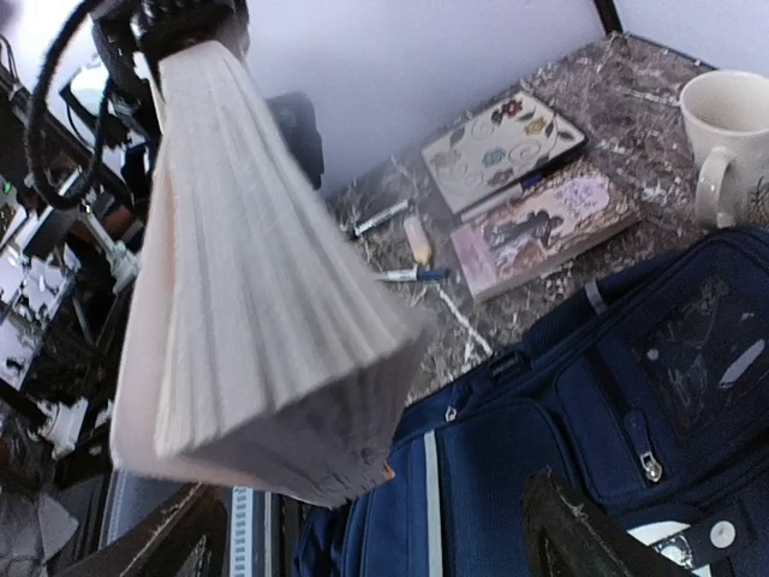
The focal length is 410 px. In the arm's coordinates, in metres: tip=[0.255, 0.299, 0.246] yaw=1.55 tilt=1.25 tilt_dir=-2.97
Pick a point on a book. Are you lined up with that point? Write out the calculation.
Book: at (572, 210)
Spot straight below the gripper: (375, 498)
Error right in the picture ≈ 0.114 m
Error up in the picture ≈ 0.313 m
Picture right, in the arm's axes = (cos(yaw), sin(yaw)) = (cos(1.55), sin(1.55)) = (0.021, 1.000)
Picture up, in the arm's axes = (-sin(yaw), cos(yaw)) = (-1.000, 0.021)
Move = error right · picture right + error up · picture up = 0.114 · (0.021, 1.000) + 0.313 · (-1.000, 0.021) = (-0.311, 0.121) m
New position = tip + move = (0.255, 0.299) + (-0.311, 0.121) = (-0.056, 0.420) m
Distance to move = √((-0.311)² + 0.121²) = 0.334 m
Lined up (within 0.02 m)? 0.334 ≥ 0.02, so no
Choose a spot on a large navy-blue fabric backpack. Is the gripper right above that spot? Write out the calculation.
Large navy-blue fabric backpack: at (631, 393)
Spot straight below the gripper: (375, 498)
Error right in the picture ≈ 0.085 m
Error up in the picture ≈ 0.077 m
Picture right, in the arm's axes = (cos(yaw), sin(yaw)) = (cos(1.55), sin(1.55)) = (0.021, 1.000)
Picture up, in the arm's axes = (-sin(yaw), cos(yaw)) = (-1.000, 0.021)
Move = error right · picture right + error up · picture up = 0.085 · (0.021, 1.000) + 0.077 · (-1.000, 0.021) = (-0.075, 0.087) m
New position = tip + move = (0.255, 0.299) + (-0.075, 0.087) = (0.180, 0.386) m
Distance to move = √((-0.075)² + 0.087²) = 0.115 m
Lined up (within 0.02 m)? 0.115 ≥ 0.02, so no
